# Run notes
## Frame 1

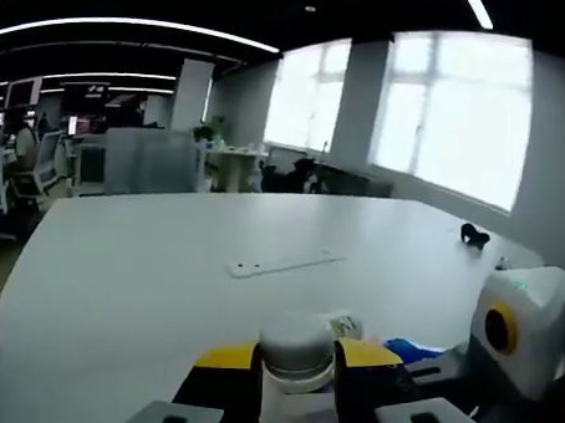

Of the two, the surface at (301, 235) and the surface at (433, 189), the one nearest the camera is the surface at (301, 235).
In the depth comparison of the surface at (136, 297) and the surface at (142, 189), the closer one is the surface at (136, 297).
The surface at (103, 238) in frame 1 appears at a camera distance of 0.491 meters.
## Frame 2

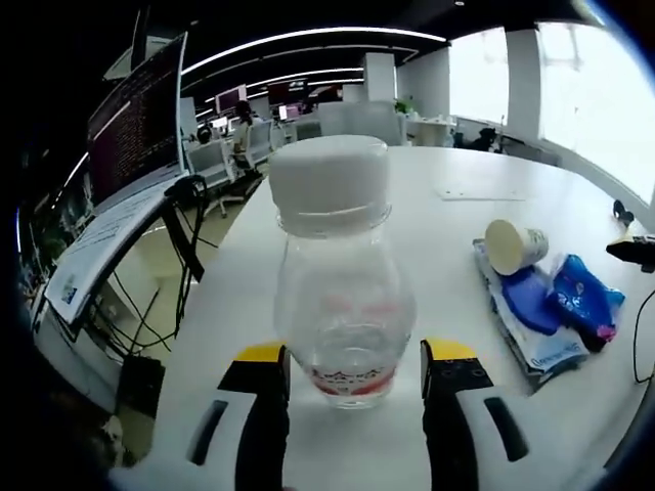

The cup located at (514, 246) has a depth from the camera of 0.196 meters.
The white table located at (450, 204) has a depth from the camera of 0.402 meters.
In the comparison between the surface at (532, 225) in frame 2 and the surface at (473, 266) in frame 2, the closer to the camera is the surface at (473, 266) in frame 2.
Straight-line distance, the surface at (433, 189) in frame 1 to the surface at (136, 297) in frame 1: 2.593 meters.
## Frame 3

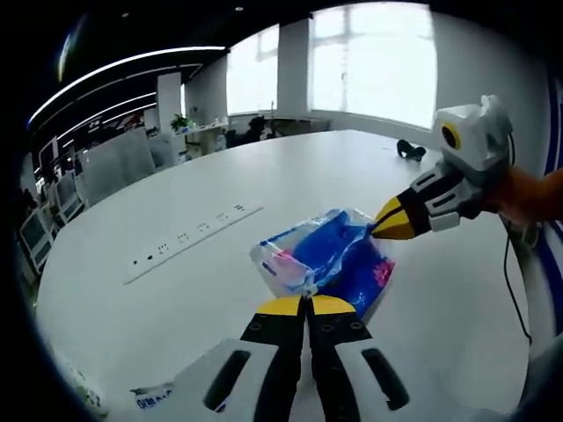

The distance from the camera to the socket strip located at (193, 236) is 0.276 meters.
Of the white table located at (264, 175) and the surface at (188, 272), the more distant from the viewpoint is the white table located at (264, 175).
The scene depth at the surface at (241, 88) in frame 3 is 3.025 meters.
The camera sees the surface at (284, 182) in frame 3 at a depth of 0.458 meters.
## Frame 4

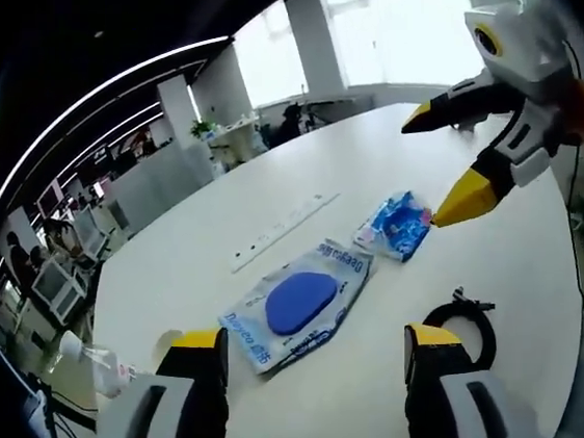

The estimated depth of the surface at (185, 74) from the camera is 4.417 meters.
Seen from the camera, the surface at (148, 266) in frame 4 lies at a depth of 0.507 meters.
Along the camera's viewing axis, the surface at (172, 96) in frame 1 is 4.994 meters out.
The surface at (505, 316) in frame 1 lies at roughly 0.079 meters from the camera.
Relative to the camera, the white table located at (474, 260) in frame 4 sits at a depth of 0.245 meters.
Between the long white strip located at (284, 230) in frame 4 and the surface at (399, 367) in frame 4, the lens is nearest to the surface at (399, 367) in frame 4.
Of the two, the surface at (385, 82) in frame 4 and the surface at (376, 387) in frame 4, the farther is the surface at (385, 82) in frame 4.
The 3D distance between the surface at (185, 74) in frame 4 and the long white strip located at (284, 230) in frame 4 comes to 6.255 meters.
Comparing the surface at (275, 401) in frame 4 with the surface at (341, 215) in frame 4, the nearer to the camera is the surface at (275, 401) in frame 4.
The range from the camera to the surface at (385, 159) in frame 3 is 0.704 meters.
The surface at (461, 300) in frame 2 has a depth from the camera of 0.218 meters.
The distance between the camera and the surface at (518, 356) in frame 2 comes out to 0.145 meters.
